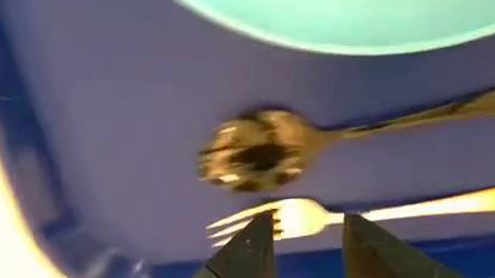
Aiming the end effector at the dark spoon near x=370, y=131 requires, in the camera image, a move up.
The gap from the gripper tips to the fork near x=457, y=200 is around 0.100 m.
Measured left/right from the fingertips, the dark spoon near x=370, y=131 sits 0.032 m to the right.
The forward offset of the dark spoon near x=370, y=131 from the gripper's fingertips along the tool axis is 0.076 m.
